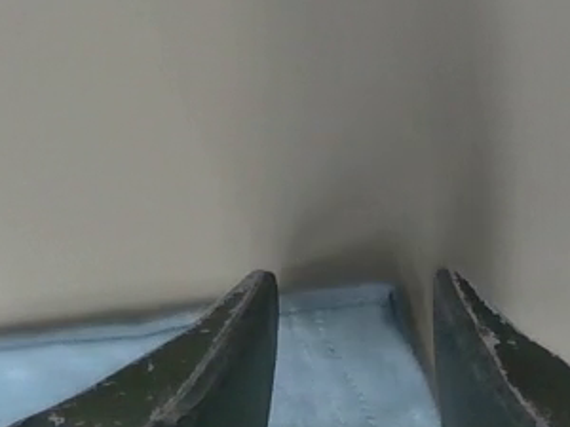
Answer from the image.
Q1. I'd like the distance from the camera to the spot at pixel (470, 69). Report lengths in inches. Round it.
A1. approx. 5 inches

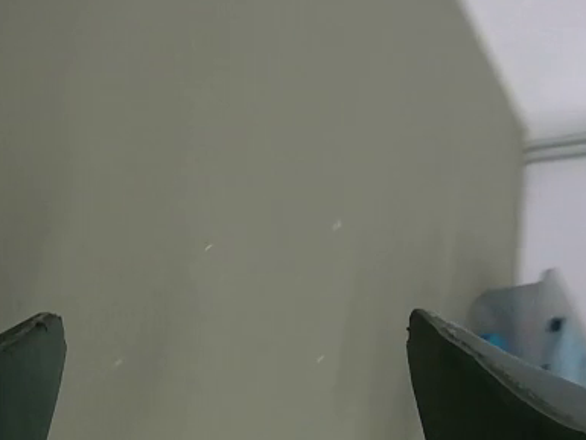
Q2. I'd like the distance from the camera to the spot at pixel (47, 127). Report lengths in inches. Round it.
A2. approx. 10 inches

